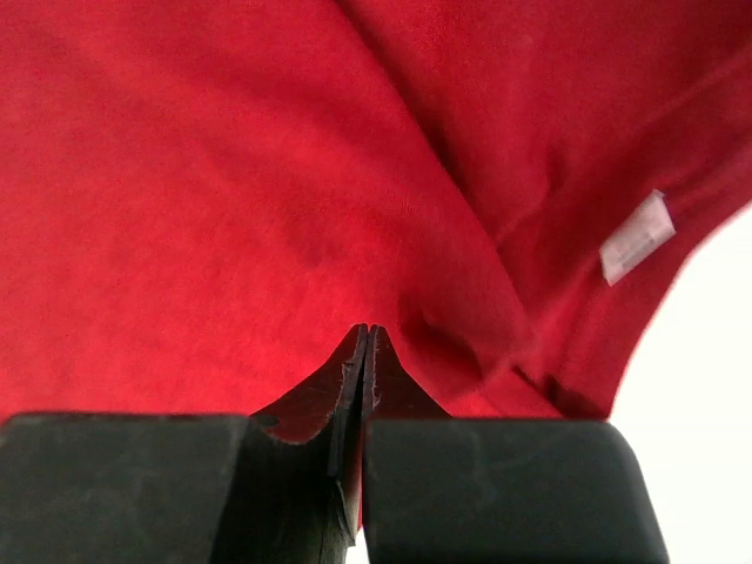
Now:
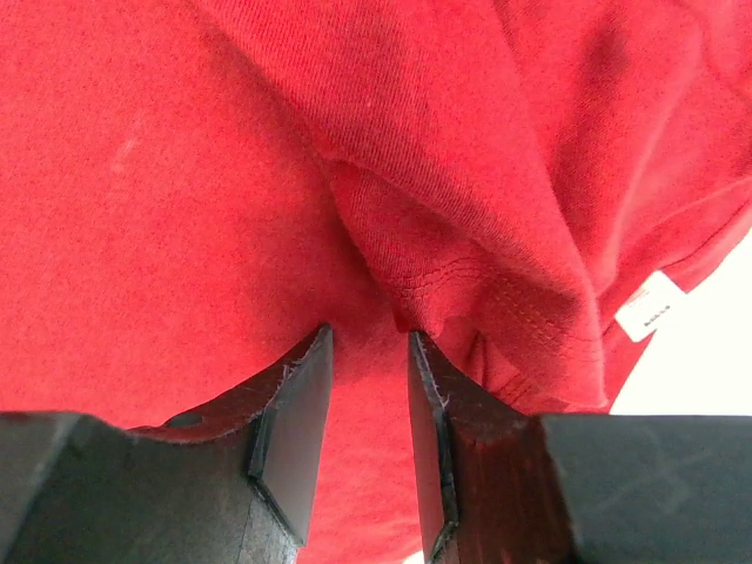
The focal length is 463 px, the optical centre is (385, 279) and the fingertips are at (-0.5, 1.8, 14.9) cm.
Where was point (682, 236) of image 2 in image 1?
[686, 144]
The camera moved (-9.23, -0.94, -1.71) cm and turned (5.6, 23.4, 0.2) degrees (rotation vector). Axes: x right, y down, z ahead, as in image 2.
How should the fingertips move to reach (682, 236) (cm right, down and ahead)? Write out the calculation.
Same point in image 1: (686, 144)
Lens distortion: small
Corrected for the turn = (686, 144) rotated by (-5.6, -23.4, -0.2) degrees = (460, 208)
Disparity in x = 460 - 682 = -222 px
Pixels from centre = 460 - 385 = 75 px
Depth = (focal length × move right - pixels from centre × move ahead) / disparity = (463 × (-9.23) - 75 × (-1.71)) / (-222) = (-4273.49 - (-128.25)) / (-222) = -4145.24 / (-222) = 18.7 cm
Right of the camera ≈ 12.2 cm
Down from the camera ≈ -1.7 cm
From the fingertips = (right, down, depth) - fingertips = (12.2, -1.7, 18.7) - (-0.5, 1.8, 14.9) = (12.7, -3.5, 3.8) cm
Between the fingers? no
